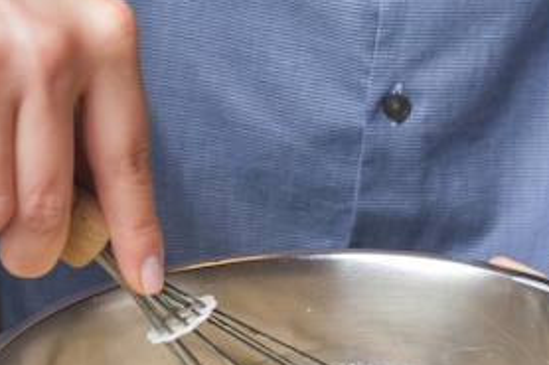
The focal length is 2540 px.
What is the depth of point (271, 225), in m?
1.213
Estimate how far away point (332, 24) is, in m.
1.161
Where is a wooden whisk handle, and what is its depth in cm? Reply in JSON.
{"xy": [85, 231], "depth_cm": 89.1}
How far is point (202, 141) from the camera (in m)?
1.193
